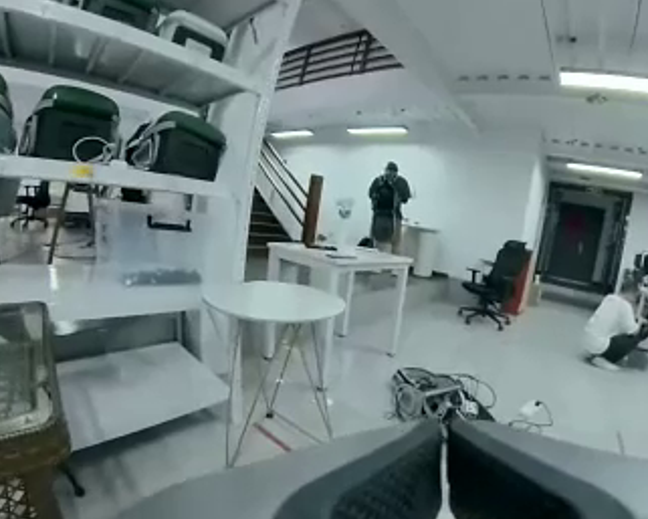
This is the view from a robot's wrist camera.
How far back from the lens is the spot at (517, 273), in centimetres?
328.7

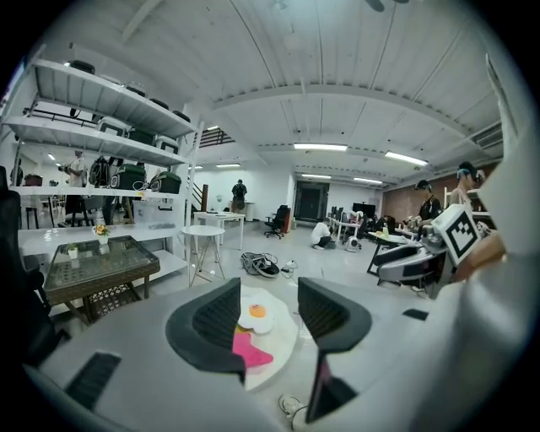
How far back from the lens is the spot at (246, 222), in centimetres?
492.7

